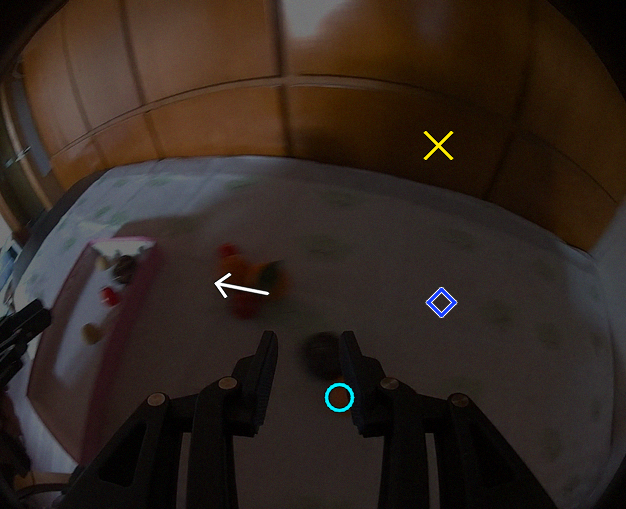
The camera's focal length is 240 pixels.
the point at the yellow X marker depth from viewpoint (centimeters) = 31.1
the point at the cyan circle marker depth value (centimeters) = 16.8
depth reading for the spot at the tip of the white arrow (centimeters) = 25.7
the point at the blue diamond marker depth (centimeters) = 23.5
